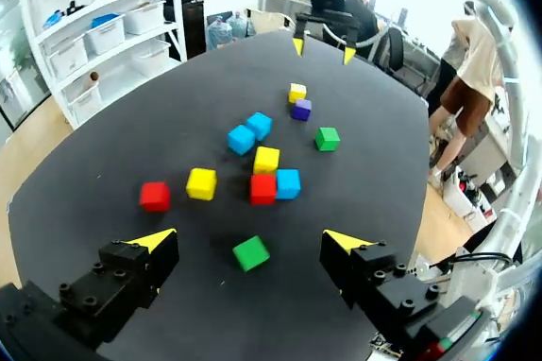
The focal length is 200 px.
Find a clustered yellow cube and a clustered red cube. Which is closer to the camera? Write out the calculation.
Clustered yellow cube: pixel (267, 159), depth ≈ 28.1 cm
Clustered red cube: pixel (263, 188), depth ≈ 25.4 cm
Compare the depths: 25.4 < 28.1
Answer: clustered red cube
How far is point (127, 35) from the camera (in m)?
1.166
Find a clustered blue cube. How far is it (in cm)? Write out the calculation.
Location: (289, 182)
Opposite edges: (288, 169), (288, 199)
Size in pixels = 199 − 169 = 30 px
True size ≈ 4.2 cm
Distance from the camera = focal length × true size ÷ size in pixels = 200 × 4.2 ÷ 30 = 28.0 cm
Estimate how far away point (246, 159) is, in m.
0.316
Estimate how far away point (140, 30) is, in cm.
111.7
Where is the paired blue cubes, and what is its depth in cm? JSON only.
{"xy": [242, 139], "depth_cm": 30.0}
